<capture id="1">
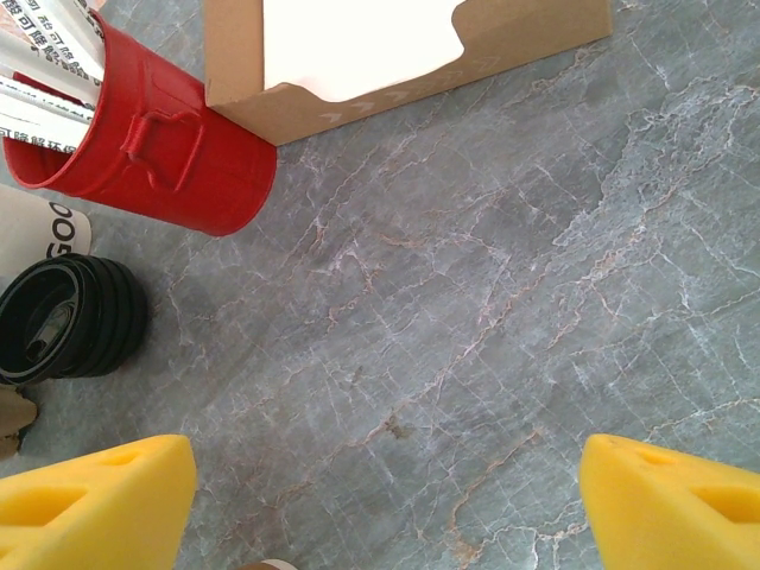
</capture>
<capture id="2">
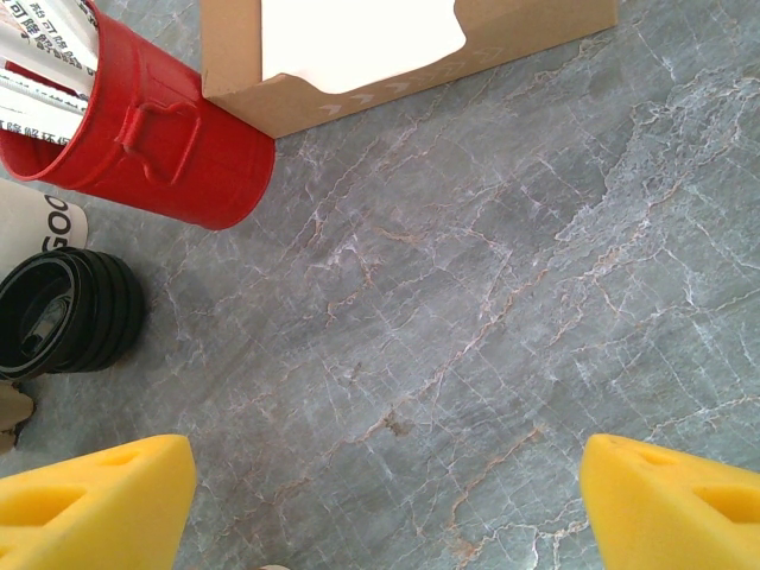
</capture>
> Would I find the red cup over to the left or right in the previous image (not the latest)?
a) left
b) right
a)
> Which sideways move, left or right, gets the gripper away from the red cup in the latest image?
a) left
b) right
b)
